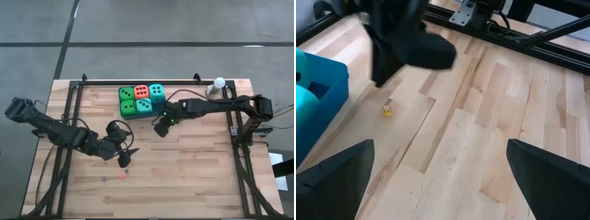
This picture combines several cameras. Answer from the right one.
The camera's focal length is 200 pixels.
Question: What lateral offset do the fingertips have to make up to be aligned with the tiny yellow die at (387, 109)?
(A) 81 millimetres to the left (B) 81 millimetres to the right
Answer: (A)

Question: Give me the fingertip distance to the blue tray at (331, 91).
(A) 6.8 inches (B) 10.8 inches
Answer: (B)

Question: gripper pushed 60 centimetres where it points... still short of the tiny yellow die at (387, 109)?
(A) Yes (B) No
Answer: (B)

